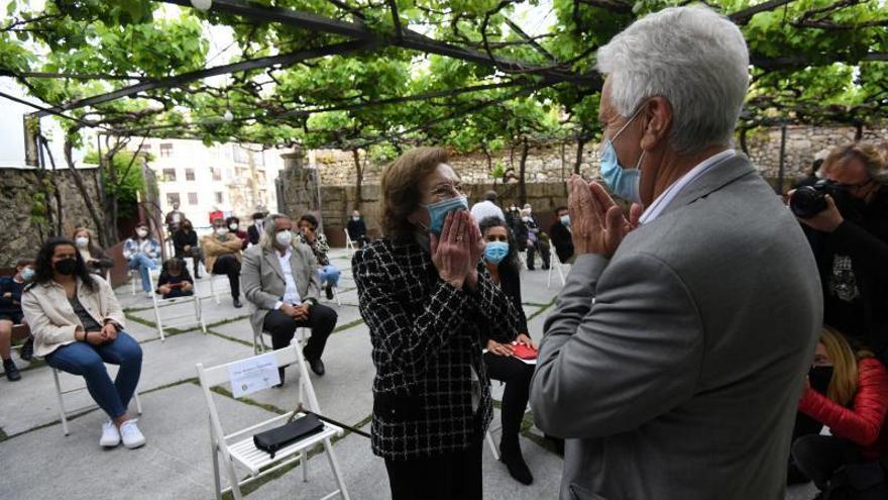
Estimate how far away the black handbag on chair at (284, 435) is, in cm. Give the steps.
Opposite edges: (257, 448), (320, 419)
Real size ≈ 36.9 cm
Size in the image = √((320 - 257)² + (448 - 419)²) = 69 px
Focal length ≈ 460 px
Depth = focal length × real size / size in the image = 460 × 36.9 / 69 = 246.0 cm
